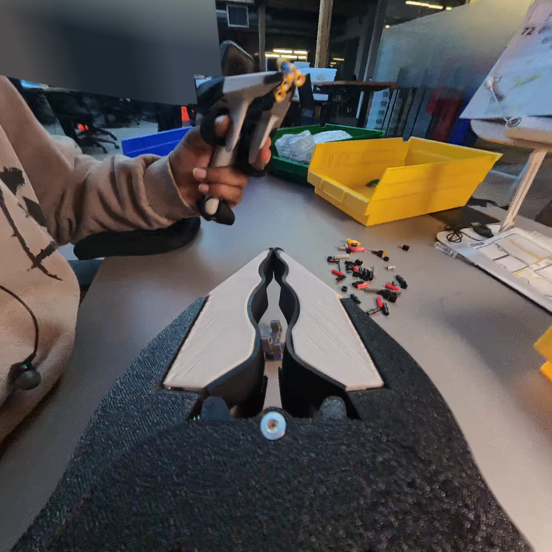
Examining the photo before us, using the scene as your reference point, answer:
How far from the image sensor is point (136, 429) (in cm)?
5.4

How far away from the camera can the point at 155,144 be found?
22.09 inches

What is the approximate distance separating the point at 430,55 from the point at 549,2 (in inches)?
213.75

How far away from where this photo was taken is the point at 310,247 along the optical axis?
366 mm

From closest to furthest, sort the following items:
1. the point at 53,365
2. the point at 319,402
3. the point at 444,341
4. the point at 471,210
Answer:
the point at 319,402 < the point at 53,365 < the point at 444,341 < the point at 471,210

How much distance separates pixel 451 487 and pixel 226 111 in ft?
0.937

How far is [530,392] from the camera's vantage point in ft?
0.630

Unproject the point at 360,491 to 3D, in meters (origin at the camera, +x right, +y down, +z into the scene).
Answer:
(0.016, 0.039, 0.043)

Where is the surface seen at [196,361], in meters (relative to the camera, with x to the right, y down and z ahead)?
(-0.024, 0.026, 0.070)

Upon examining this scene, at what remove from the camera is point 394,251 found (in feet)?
1.175

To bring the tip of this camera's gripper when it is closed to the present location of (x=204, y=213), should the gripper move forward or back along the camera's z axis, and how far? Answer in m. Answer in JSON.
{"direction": "forward", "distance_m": 0.139}

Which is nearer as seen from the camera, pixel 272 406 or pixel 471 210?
pixel 272 406

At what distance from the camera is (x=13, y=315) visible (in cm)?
17.0

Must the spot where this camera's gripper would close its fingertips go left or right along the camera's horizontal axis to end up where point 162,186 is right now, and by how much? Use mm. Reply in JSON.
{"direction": "left", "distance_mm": 146}

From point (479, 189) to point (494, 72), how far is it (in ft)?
10.751

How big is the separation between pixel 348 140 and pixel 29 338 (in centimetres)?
65.0

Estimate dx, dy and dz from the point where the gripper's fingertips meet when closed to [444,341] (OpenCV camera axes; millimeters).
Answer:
(168, 80, 78)

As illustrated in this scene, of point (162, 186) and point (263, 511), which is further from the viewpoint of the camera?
point (162, 186)

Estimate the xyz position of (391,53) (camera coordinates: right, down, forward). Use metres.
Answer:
(2.262, -4.352, 4.527)

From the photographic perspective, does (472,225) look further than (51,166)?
Yes

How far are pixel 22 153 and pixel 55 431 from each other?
29.1 cm

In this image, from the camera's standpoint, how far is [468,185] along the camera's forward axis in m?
0.452

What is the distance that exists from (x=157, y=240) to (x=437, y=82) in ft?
18.330

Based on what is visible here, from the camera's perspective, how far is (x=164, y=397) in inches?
2.39

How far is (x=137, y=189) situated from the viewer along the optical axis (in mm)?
298

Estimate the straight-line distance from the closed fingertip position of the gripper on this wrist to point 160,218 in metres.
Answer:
0.243

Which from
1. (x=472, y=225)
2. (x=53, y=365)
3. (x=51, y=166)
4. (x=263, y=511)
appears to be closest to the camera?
(x=263, y=511)
